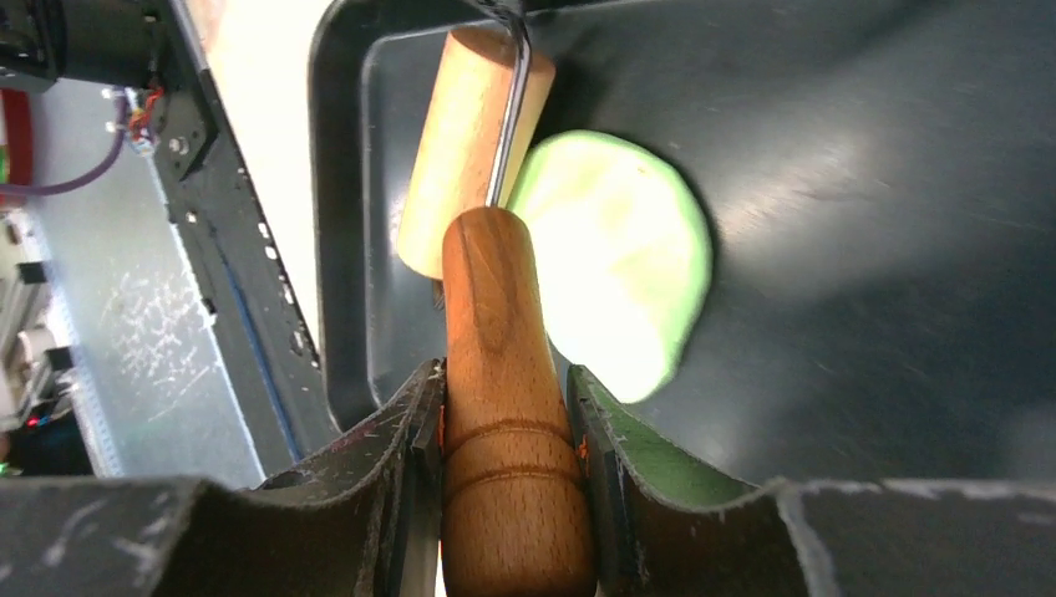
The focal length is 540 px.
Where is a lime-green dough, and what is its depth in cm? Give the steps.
Position in the image: (603, 202)
Edges: (581, 130), (660, 386)
Size in the image = √((660 − 581)² + (386 − 130)²) = 268 px
Actual size ≈ 10.2 cm
Depth = focal length × actual size / size in the image = 540 × 10.2 / 268 = 20.6 cm
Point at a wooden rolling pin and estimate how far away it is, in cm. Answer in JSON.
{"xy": [475, 75], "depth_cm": 17.9}
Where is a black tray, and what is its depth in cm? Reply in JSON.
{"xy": [848, 118], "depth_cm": 16.2}
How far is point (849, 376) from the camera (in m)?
0.17
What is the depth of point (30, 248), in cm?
71.6
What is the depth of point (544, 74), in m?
0.19
